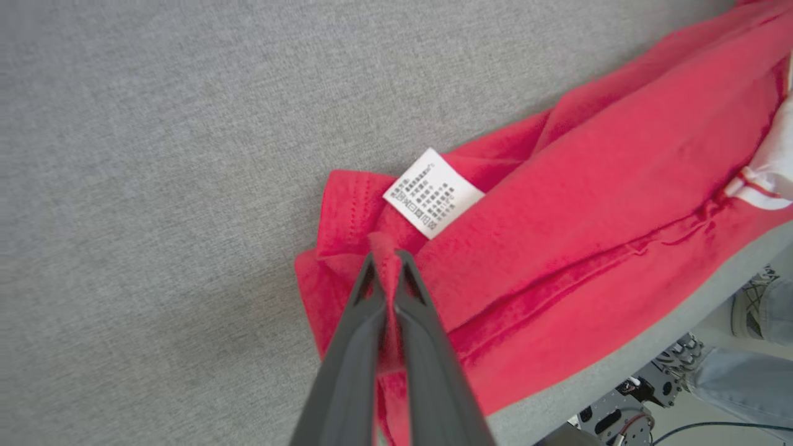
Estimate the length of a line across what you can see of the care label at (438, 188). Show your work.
Actual size ~ 3.1 cm
Edges: (408, 221), (456, 171)
Size in pixels = sqrt((456 - 408)**2 + (221 - 171)**2) = 69 px
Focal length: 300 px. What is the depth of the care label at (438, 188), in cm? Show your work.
Depth = focal length * actual size / size in pixels = 300 * 3.1 / 69 = 13.5 cm
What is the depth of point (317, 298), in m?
0.131
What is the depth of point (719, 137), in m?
0.186
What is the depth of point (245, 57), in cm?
13.0
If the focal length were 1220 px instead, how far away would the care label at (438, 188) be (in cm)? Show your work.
Depth = focal length * actual size / size in pixels = 1220 * 3.1 / 69 = 54.8 cm
